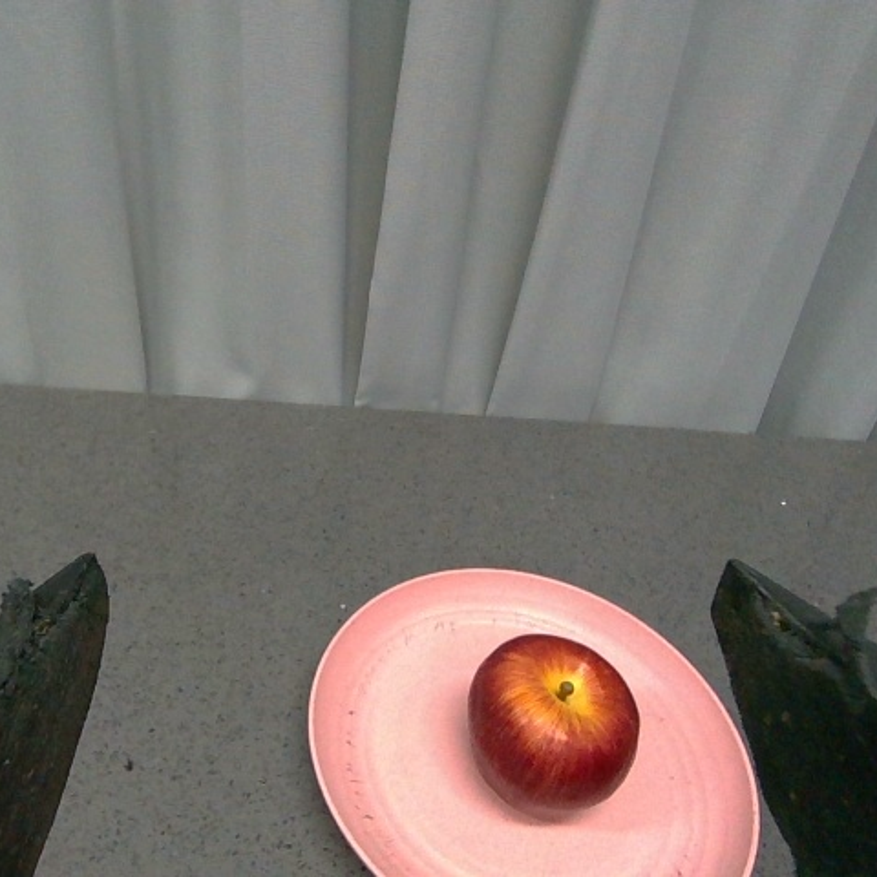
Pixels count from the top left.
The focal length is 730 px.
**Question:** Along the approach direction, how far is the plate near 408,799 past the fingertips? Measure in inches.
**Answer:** 5.8 in

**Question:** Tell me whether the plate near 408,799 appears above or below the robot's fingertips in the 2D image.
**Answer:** below

